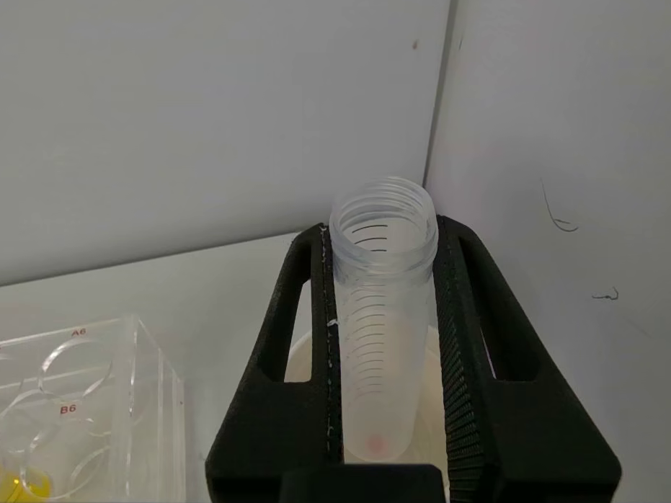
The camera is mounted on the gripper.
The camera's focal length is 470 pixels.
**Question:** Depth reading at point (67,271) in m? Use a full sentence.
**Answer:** The camera is separated from point (67,271) by 0.336 m.

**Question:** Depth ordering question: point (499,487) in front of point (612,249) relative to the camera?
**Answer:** yes

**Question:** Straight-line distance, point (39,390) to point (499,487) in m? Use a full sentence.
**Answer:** Going straight from point (39,390) to point (499,487) covers 0.225 m.

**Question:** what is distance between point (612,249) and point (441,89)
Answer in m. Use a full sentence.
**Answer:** Point (612,249) and point (441,89) sit about 0.165 m from each other.

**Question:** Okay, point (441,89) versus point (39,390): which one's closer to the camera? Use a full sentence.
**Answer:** Weighing point (441,89) against point (39,390) for camera distance, the nearer is point (39,390).

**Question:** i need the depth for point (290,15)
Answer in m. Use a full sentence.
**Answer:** Along the camera's viewing axis, point (290,15) is 0.246 m out.

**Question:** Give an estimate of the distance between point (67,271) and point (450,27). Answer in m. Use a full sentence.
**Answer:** The segment joining point (67,271) and point (450,27) has a length of 0.301 m.

